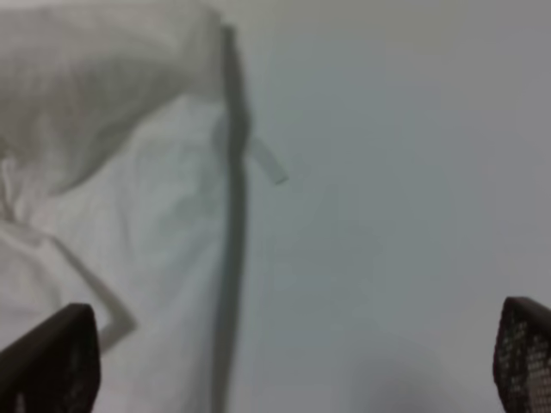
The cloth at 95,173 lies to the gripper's left.
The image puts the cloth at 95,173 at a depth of 0.271 m.
